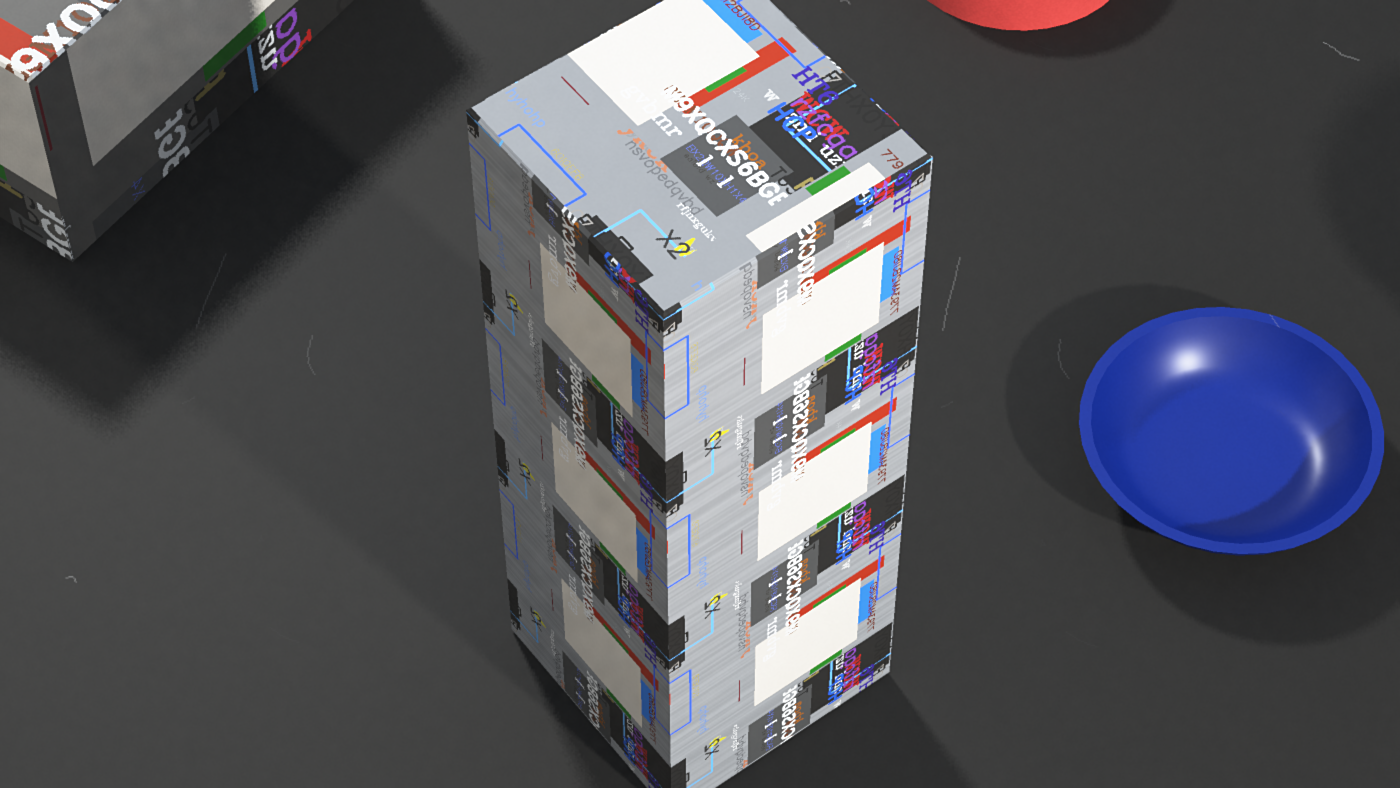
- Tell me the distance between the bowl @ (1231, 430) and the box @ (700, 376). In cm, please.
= 23.8
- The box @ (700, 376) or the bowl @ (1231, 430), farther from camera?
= bowl
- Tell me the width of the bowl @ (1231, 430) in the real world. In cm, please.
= 7.6
